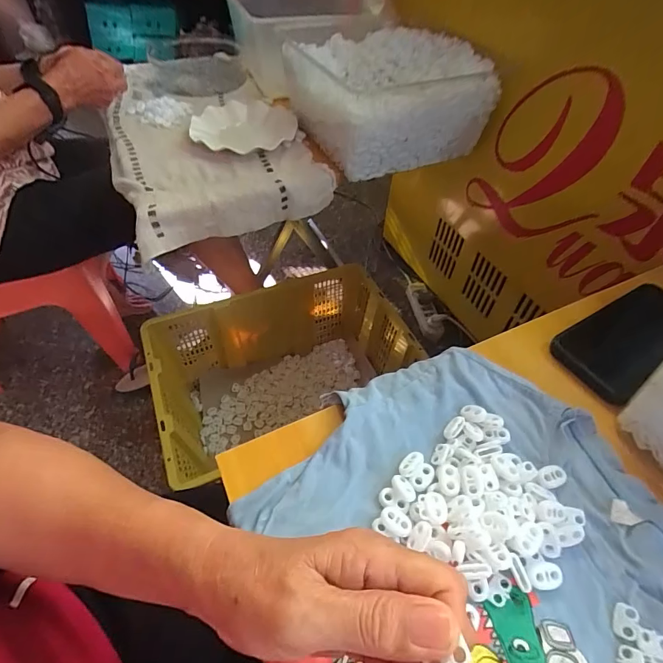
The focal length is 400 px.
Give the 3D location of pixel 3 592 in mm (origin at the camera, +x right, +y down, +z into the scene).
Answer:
(-263, 210, 318)

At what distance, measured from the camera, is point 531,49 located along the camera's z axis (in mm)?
995

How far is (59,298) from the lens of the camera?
768 millimetres

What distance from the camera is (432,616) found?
6.27 inches

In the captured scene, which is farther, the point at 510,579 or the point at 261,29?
the point at 261,29

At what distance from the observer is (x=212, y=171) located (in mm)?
630

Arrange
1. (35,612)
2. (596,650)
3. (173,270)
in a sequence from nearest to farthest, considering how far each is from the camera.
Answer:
(596,650), (35,612), (173,270)

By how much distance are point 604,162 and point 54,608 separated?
3.258ft

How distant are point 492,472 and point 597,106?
512 millimetres

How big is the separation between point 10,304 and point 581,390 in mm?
904

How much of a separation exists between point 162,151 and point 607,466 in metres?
0.76

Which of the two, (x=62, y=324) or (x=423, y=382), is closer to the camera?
(x=423, y=382)

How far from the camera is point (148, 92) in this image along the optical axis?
808 mm

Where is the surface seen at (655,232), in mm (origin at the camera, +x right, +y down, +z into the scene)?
(422, -129, 515)

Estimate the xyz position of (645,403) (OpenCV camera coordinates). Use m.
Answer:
(0.241, 0.055, 0.303)

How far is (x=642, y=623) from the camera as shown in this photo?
24.2 cm

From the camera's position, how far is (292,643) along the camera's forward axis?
6.25 inches

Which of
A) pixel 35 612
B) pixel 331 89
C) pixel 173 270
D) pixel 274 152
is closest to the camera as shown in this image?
pixel 35 612

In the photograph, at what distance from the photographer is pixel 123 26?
181.0cm

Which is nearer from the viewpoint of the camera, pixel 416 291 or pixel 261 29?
pixel 261 29

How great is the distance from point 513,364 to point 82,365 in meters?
0.98

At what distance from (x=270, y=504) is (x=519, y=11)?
3.639ft

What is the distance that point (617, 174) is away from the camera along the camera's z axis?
74.6 cm
